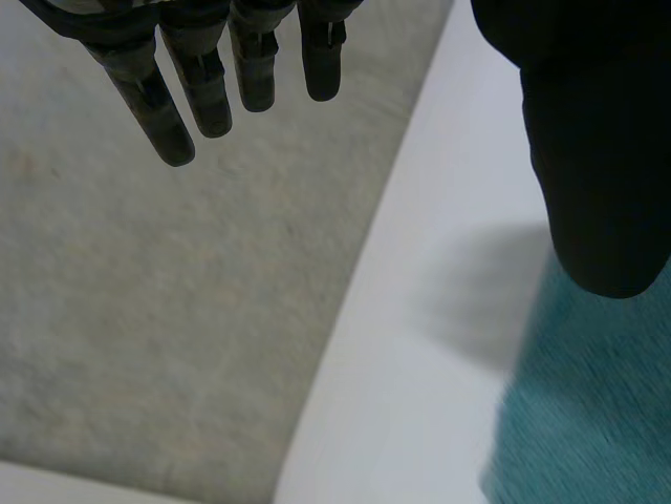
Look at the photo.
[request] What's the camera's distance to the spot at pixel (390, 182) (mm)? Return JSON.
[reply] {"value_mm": 561}
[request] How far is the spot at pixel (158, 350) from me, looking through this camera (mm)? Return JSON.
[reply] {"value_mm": 535}
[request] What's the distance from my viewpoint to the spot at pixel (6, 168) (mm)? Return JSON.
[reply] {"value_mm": 478}
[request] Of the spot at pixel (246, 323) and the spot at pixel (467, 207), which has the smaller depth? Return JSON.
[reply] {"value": "spot at pixel (467, 207)"}
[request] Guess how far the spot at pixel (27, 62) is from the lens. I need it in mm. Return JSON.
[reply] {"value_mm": 474}
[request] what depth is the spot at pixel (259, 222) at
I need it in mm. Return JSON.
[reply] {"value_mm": 549}
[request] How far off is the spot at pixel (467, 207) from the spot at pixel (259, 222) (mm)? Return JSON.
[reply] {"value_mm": 295}
